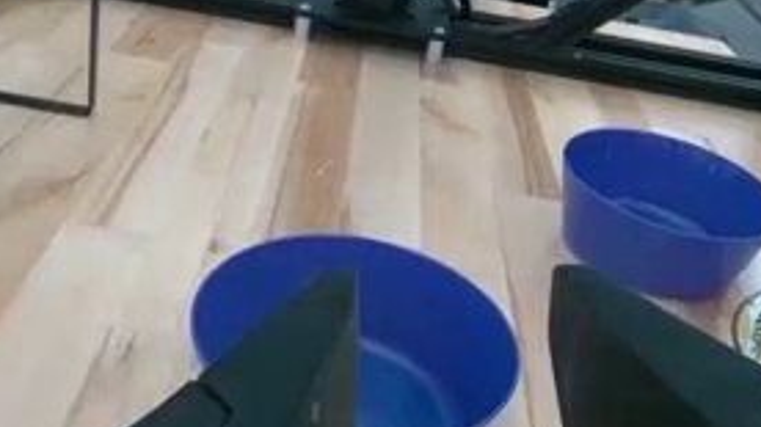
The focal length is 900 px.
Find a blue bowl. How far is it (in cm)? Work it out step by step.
Position in the image: (671, 243)
Endpoints: (567, 184), (758, 248)
Apparent span = sqrt((758 - 567)^2 + (248 - 184)^2) = 201 px
True span ≈ 10.1 cm
Distance from the camera = focal length * true span / apparent span = 900 * 10.1 / 201 = 45.2 cm
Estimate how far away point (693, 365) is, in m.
0.078
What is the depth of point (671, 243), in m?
0.455
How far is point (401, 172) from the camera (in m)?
0.553
